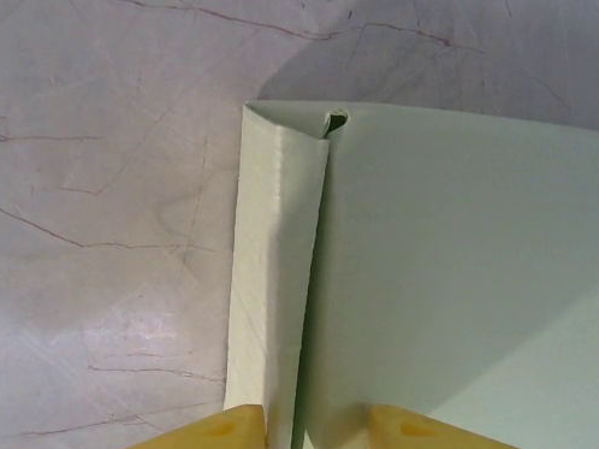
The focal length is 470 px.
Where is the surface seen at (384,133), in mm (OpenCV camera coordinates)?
(15, -17, 87)

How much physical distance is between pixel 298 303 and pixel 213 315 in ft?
0.14

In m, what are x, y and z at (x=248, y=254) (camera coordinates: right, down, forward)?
(-0.011, 0.007, 0.104)

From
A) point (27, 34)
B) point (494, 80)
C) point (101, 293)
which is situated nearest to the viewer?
point (27, 34)

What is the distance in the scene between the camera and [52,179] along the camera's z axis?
3.84 inches

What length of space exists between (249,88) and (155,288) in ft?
0.17

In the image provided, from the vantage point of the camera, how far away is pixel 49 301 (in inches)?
4.12

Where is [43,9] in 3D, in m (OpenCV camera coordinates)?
(-0.046, -0.039, 0.089)

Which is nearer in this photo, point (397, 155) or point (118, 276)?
point (397, 155)

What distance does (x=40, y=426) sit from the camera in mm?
112

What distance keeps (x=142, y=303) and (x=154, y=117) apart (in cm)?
4.4

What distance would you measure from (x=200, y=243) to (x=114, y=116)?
0.04 m

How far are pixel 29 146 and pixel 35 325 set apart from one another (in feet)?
0.13

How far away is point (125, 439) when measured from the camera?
0.12 metres

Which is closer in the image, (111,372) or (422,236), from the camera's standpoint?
(422,236)

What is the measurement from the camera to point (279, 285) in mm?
88

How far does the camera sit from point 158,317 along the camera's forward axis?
0.12m

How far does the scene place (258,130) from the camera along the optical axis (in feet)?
0.31

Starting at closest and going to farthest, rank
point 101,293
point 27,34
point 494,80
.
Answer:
point 27,34
point 101,293
point 494,80

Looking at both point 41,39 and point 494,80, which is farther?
point 494,80

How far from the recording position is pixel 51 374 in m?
0.11

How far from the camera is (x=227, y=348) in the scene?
0.13m
